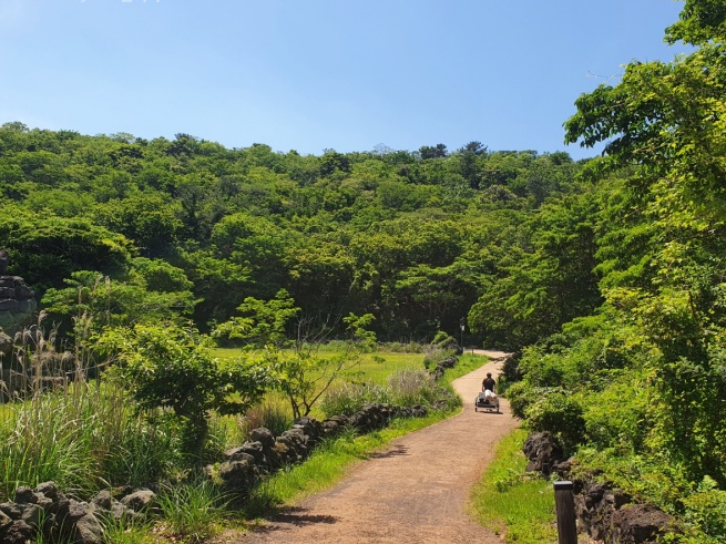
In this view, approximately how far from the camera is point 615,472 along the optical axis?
22.1ft

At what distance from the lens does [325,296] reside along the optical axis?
58626mm

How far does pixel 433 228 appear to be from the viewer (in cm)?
6233

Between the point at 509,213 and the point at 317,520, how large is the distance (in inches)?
2552

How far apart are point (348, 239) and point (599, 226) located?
4496cm

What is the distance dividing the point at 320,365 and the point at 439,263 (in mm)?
47958

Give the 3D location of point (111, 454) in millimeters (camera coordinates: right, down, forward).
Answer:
(-3057, 2224, 7632)

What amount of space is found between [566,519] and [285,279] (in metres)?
53.1

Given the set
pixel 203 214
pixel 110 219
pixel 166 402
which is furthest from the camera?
pixel 203 214

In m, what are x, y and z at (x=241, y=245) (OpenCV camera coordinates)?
(-11.20, -2.44, 57.71)

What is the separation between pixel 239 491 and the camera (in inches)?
329

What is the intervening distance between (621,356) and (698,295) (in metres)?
7.05

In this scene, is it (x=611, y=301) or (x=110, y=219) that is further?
(x=110, y=219)

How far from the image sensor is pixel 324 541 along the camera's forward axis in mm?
7205

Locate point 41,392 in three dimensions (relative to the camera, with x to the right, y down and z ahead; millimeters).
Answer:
(-3836, 1443, 7509)

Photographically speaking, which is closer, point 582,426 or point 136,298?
point 582,426

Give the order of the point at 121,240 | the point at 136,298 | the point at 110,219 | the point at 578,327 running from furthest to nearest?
the point at 110,219, the point at 121,240, the point at 136,298, the point at 578,327

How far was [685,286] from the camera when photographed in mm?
5754

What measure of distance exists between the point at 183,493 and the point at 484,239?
56370 mm

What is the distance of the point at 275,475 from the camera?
32.7 feet

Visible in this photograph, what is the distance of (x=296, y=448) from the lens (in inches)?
451

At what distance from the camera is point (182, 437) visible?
28.1 feet

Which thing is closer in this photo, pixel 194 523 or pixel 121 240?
pixel 194 523
